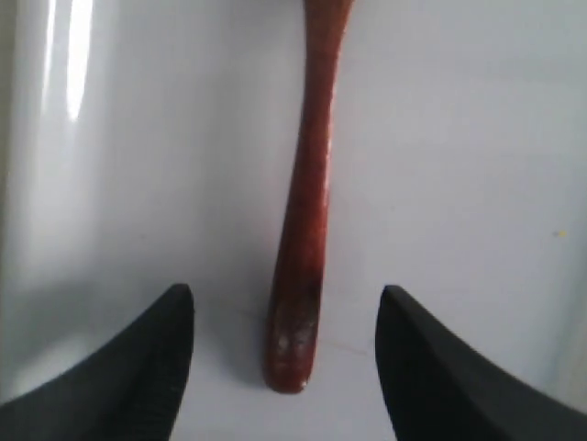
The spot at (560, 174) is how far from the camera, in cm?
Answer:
14 centimetres
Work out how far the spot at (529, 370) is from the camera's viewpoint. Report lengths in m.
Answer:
0.16 metres
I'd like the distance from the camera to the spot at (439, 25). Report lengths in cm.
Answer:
13 centimetres
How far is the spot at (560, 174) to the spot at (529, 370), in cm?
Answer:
7 centimetres
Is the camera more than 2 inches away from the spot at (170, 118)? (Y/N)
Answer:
Y
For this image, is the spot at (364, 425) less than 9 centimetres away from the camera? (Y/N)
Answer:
N
